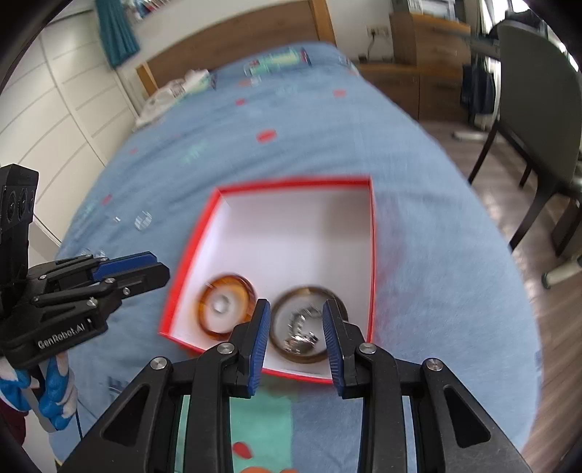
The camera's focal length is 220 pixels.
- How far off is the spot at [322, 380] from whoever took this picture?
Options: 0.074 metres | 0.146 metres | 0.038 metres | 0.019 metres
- 0.146 metres
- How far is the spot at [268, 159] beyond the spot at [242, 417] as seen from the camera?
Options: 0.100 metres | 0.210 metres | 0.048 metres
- 0.210 metres
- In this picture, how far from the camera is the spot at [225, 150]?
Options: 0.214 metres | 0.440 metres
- 0.440 metres
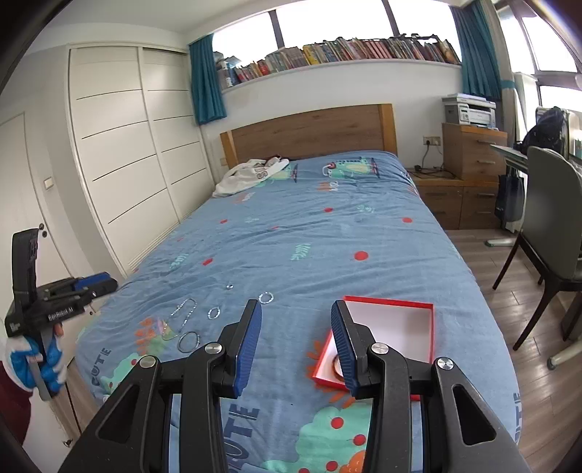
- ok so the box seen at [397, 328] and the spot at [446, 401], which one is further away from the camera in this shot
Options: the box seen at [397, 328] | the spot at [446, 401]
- the box seen at [397, 328]
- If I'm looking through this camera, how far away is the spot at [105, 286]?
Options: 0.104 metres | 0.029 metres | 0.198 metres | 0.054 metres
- 0.198 metres
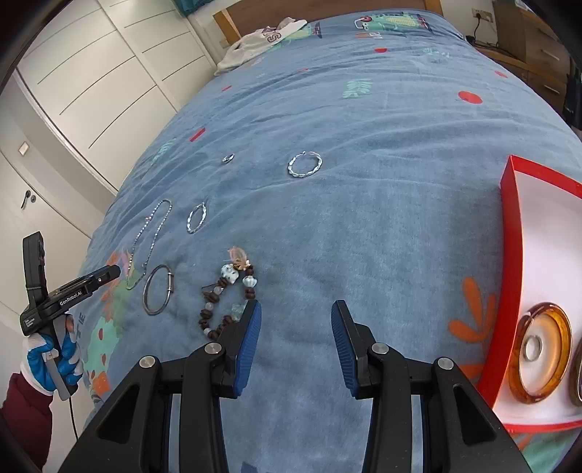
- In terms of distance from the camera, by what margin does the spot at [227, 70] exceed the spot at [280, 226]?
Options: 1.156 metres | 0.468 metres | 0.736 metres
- 0.736 metres
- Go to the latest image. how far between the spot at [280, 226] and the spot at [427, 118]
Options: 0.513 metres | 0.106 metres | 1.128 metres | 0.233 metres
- 0.233 metres
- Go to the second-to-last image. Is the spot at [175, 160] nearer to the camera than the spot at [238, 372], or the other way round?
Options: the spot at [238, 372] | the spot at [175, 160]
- the spot at [238, 372]
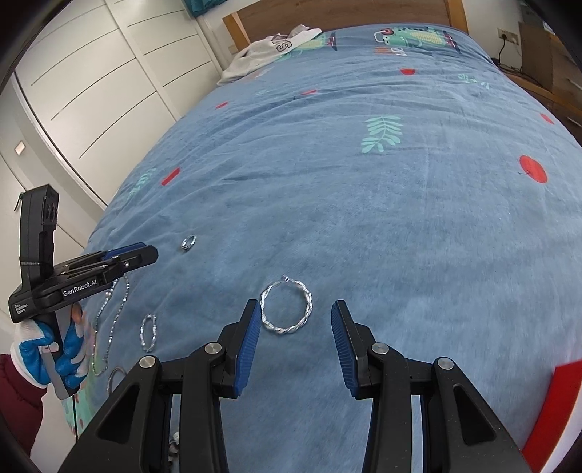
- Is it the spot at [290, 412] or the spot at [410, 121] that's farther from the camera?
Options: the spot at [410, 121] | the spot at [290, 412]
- the spot at [410, 121]
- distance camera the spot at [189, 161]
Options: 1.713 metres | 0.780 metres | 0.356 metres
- 0.356 metres
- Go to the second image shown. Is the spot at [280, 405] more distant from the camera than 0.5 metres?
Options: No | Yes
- No
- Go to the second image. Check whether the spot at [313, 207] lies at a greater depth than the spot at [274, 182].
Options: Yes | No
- No
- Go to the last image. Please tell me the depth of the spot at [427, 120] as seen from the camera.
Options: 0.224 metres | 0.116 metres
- 0.224 metres
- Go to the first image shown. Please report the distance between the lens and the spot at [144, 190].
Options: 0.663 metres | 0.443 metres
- 0.443 metres
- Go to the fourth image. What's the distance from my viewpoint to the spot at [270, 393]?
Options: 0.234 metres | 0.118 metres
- 0.118 metres
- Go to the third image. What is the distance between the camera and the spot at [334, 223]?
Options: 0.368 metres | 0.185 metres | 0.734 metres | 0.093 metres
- 0.185 metres
